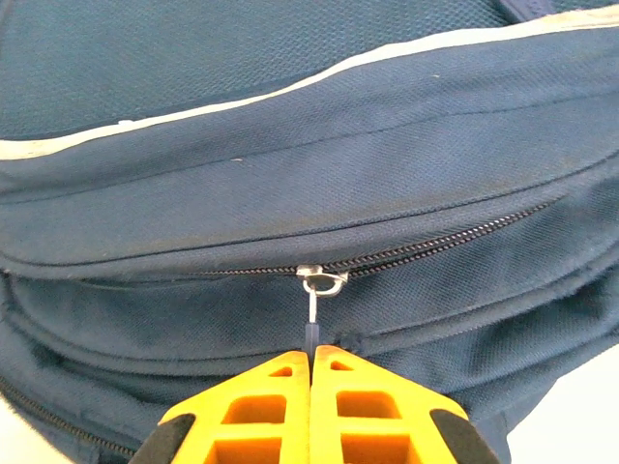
Operator: How far apart are the point at (315, 70) and the point at (300, 325) in real space, point to point?
(A) 12 cm
(B) 8 cm
Robot: B
Operator: Tell me the distance from the viewpoint to the point at (216, 414).
(A) 4 cm
(B) 6 cm
(C) 11 cm
Robot: B
Operator: quick check: the point at (468, 182) or the point at (300, 325) closer to cam?
(A) the point at (300, 325)
(B) the point at (468, 182)
Robot: B
Operator: Which one's nearer, the point at (617, 164) or the point at (60, 413)?
(A) the point at (60, 413)
(B) the point at (617, 164)
Robot: B
Operator: From this vantage point, how far off is the point at (315, 70)?
(A) 10 cm
(B) 6 cm
Robot: A
Operator: how far away is the point at (449, 226) from the camera in this shot
(A) 45 cm
(B) 10 cm
(C) 4 cm
(D) 21 cm
Robot: B
